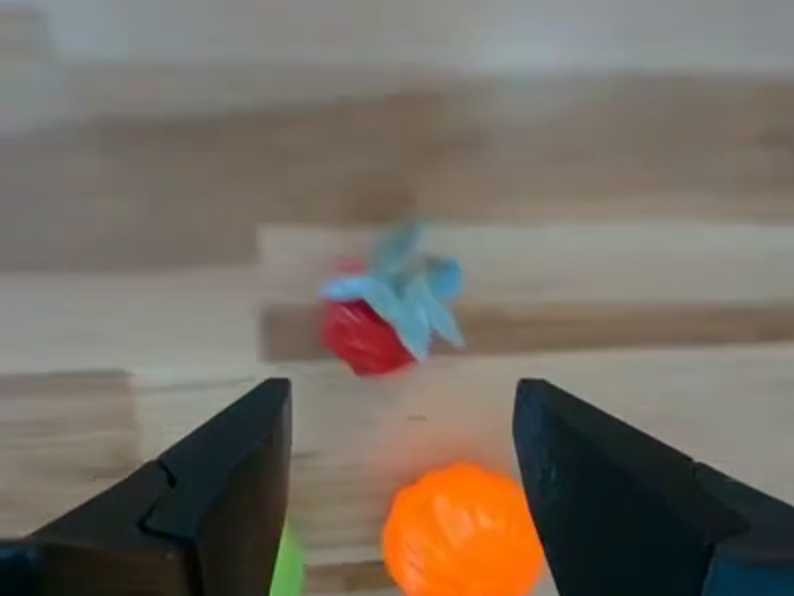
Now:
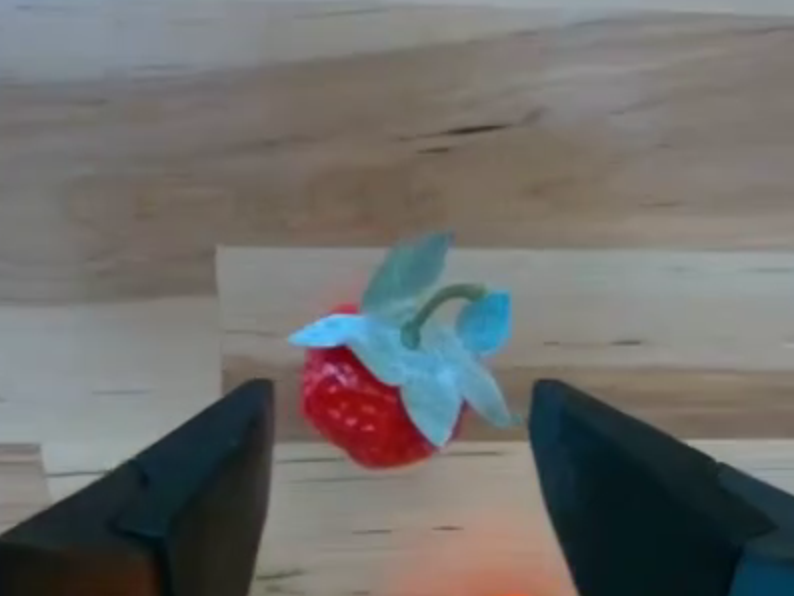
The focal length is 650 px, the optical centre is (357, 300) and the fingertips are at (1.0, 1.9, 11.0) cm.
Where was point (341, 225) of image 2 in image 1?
[345, 213]
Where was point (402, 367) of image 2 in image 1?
[393, 310]
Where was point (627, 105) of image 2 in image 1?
[540, 129]
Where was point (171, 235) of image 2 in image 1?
[225, 223]
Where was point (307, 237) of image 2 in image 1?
[321, 221]
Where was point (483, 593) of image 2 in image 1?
[442, 462]
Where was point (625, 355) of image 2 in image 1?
[535, 294]
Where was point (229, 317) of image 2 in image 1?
[267, 276]
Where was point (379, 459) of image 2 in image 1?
[375, 370]
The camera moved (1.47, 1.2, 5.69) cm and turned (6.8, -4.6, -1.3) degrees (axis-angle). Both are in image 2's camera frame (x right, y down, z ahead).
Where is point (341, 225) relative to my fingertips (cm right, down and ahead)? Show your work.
Same point in image 1: (345, 213)
Lens distortion: small
Corrected for the turn = (345, 213) rotated by (-6.8, 4.6, 1.3) degrees = (398, 291)
Shift in y = 291 - 225 = 66 px
Pixels from centre = 291 - 300 = -9 px
Depth = (focal length * move down - pixels from centre * move ahead) / shift = (650 * 1.2 - (-9) * 5.69) / 66 = (780 - (-51.21)) / 66 = 831.21 / 66 = 12.6 cm
Right of the camera = (x - centre x) * depth / focal length = (341 - 357) * 12.6 / 650 = -0.3 cm
Down from the camera = (y - centre y) * depth / focal length = (225 - 300) * 12.6 / 650 = -1.5 cm
From the fingertips = (right, down, depth) - fingertips = (-0.3, -1.5, 12.6) - (1.0, 1.9, 11.0) = (-1.3, -3.4, 1.6) cm
Between the fingers? no
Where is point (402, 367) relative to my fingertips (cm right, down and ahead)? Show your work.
Same point in image 1: (393, 310)
Lens distortion: small
Corrected for the turn = (393, 310) rotated by (-6.8, 4.6, 1.3) degrees = (445, 390)
Shift in x = 445 - 402 = 43 px
Pixels from centre = 445 - 357 = 88 px
Depth = (focal length * move right - pixels from centre * move ahead) / shift = (650 * 1.47 - 88 * 5.69) / 43 = (955.5 - 500.72) / 43 = 454.78 / 43 = 10.6 cm
Right of the camera = (x - centre x) * depth / focal length = (402 - 357) * 10.6 / 650 = 0.7 cm
Down from the camera = (y - centre y) * depth / focal length = (367 - 300) * 10.6 / 650 = 1.1 cm
From the fingertips = (right, down, depth) - fingertips = (0.7, 1.1, 10.6) - (1.0, 1.9, 11.0) = (-0.3, -0.8, -0.4) cm
Between the fingers? yes
